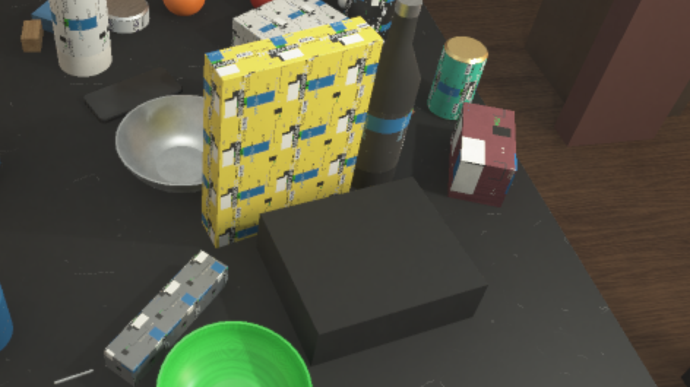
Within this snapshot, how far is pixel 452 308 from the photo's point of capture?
0.920m

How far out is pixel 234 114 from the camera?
806 millimetres

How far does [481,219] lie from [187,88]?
50.0 centimetres

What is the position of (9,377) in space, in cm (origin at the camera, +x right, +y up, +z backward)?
(-37.7, -20.9, -80.3)

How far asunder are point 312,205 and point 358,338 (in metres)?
0.180

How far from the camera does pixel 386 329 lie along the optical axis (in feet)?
2.910

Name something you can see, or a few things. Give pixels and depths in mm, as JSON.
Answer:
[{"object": "can", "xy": [127, 13], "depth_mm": 1234}, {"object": "box", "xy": [282, 123], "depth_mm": 860}]

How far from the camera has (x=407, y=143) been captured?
1.162 metres

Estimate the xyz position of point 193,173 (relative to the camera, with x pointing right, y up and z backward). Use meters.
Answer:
(-0.217, 0.029, -1.049)

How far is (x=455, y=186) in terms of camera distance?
107.9cm

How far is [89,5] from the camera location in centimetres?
107.1

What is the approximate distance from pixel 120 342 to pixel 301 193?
0.306m

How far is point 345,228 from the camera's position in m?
0.935

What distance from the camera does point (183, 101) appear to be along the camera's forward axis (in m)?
1.080
